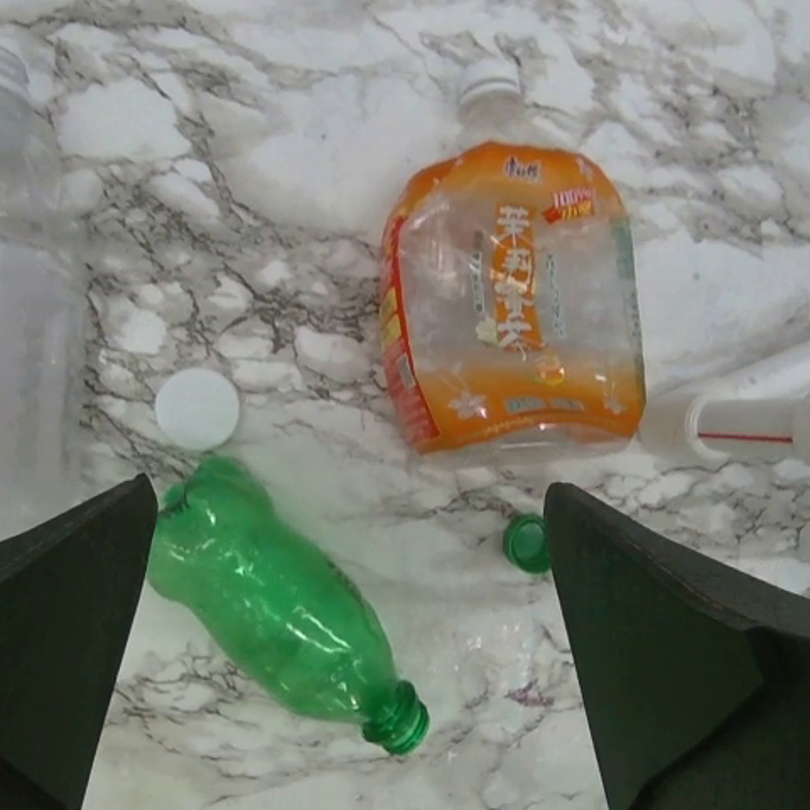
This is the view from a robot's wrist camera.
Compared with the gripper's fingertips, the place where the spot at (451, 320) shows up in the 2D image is higher.
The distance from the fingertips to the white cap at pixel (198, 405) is 6.9 inches.
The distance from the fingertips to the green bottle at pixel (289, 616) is 5.5 inches.
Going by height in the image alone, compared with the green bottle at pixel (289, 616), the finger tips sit higher.
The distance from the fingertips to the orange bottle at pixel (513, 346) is 6.5 inches.
